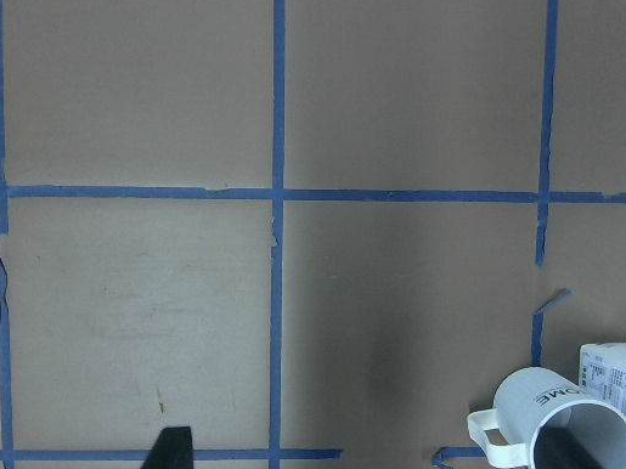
<question>At what distance from the camera does the spot at pixel (37, 411) appear?</question>
<answer>Its depth is about 51.0 centimeters.</answer>
<question>What's the camera's distance to the spot at pixel (423, 27)?</question>
<answer>Roughly 49.5 centimeters from the viewpoint.</answer>
<question>How far is the spot at pixel (339, 10) from where the picture was taken?</question>
<answer>Its depth is about 49.1 centimeters.</answer>
<question>If I'm looking through this camera, how far away is the spot at pixel (553, 323)?</question>
<answer>Somewhere near 51.9 centimeters.</answer>
<question>distance camera the spot at pixel (396, 51)</question>
<answer>It's about 49.5 centimeters away.</answer>
<question>From this vantage point, how far off is the spot at pixel (178, 176)?</question>
<answer>The depth is 49.8 centimeters.</answer>
